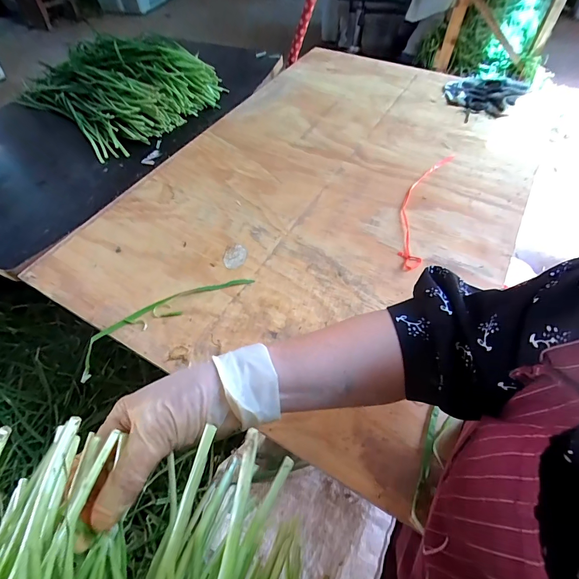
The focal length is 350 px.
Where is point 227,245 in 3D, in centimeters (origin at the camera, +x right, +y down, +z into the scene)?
(-9.4, -6.6, 53.0)

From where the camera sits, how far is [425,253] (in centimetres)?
51.9

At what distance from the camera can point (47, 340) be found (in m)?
0.879

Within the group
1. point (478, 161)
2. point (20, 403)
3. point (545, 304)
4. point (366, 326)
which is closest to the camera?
point (545, 304)

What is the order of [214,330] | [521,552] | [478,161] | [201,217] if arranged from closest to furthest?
1. [521,552]
2. [214,330]
3. [201,217]
4. [478,161]

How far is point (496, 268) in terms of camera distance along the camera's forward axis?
50.3 cm

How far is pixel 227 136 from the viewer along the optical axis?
0.700 meters

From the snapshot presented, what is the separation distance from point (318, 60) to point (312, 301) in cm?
77.8

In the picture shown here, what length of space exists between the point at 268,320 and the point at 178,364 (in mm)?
122

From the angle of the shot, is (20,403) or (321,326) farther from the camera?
(20,403)

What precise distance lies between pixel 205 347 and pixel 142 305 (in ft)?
0.366

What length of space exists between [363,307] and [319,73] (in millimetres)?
721

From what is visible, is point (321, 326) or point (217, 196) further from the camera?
point (217, 196)

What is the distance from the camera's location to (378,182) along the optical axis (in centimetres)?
62.4

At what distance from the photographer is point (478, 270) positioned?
0.502m

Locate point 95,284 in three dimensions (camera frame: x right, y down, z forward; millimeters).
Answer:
(-277, -7, 497)

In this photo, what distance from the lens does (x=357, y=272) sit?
1.635 ft

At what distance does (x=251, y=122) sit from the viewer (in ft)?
2.368

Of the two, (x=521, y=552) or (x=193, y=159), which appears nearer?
(x=521, y=552)

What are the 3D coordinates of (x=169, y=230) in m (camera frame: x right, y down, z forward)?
(-0.190, -0.093, 0.552)

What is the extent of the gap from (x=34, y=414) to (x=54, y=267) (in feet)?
1.595

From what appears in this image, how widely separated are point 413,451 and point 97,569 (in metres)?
0.286

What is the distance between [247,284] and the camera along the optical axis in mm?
487
